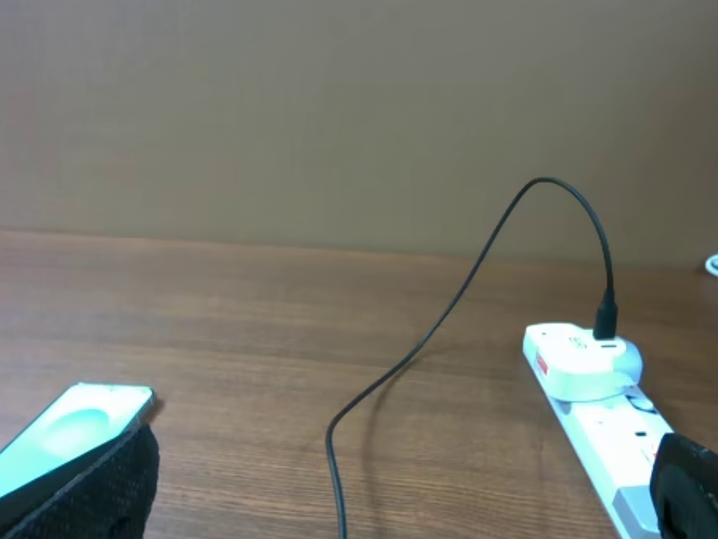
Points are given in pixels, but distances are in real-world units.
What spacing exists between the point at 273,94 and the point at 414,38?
0.171 metres

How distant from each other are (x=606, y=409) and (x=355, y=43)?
44.2 cm

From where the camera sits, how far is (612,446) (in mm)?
307

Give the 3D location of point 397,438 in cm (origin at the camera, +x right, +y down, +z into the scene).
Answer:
(2.7, 11.7, 35.5)

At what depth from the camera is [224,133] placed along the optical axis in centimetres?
62.6

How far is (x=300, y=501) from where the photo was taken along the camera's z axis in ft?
1.019

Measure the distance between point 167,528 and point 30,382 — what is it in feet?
0.658

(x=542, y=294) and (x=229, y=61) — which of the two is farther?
(x=229, y=61)

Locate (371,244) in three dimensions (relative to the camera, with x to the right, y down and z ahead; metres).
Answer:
(0.018, -0.031, 0.657)

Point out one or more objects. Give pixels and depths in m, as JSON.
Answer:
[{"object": "phone", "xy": [43, 449], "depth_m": 0.347}]

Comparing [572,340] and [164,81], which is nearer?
[572,340]

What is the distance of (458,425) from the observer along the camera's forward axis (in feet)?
1.197

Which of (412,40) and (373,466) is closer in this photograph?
(373,466)

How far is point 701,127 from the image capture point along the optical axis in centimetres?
53.5

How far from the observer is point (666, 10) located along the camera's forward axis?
1.620 feet

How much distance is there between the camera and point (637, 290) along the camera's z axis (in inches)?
21.52

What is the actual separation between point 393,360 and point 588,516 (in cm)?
19.3

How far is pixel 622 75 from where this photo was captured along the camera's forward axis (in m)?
0.527
